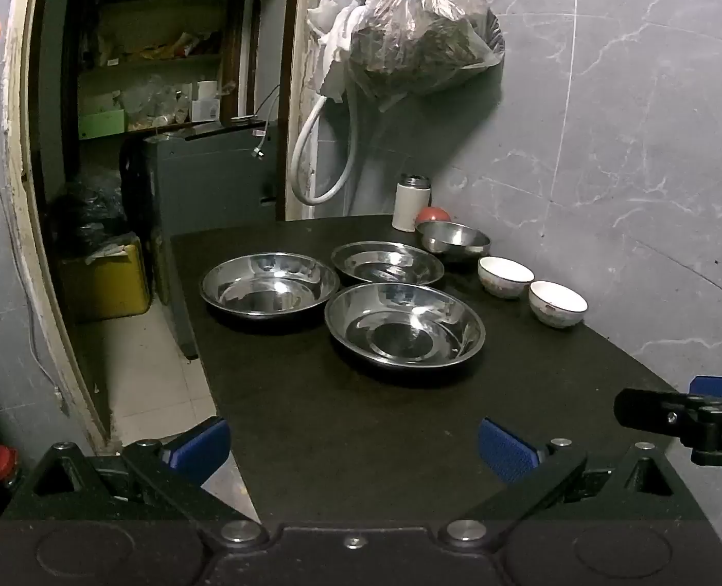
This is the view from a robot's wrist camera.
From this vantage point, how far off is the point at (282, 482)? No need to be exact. 239 millimeters
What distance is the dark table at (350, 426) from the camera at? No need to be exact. 294 millimeters
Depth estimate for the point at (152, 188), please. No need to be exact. 1193 millimeters
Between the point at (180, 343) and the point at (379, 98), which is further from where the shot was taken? the point at (180, 343)
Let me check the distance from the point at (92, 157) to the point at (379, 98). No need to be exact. 1721 millimeters
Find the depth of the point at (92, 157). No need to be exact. 1558 millimeters
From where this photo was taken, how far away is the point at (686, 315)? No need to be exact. 353 millimeters
